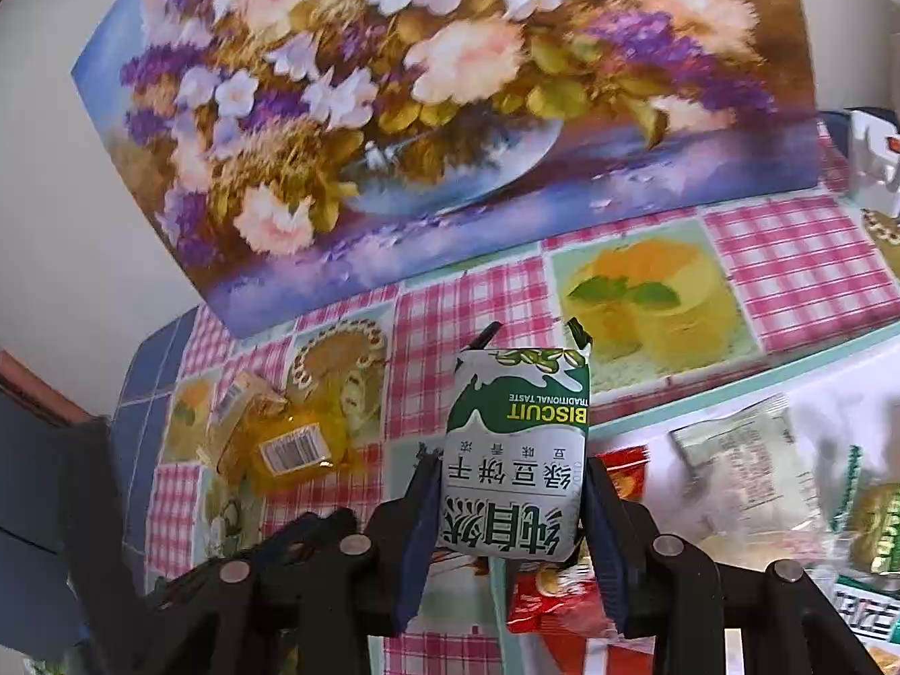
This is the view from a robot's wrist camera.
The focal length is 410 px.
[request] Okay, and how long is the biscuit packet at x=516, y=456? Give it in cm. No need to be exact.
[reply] 6
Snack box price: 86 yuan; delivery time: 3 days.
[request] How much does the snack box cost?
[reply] The snack box costs 86 yuan.
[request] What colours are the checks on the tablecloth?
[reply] The checks are pink and white.
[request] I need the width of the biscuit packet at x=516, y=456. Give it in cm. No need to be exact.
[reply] 4
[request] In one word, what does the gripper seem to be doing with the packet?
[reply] Holding
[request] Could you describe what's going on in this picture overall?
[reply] A dark gripper is holding a small packaged snack above a table with a patterned cloth. Other wrapped items lie on the table and in a pale container on the right. A large floral painting stands at the back.
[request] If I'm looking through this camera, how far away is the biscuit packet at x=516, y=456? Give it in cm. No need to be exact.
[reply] 11
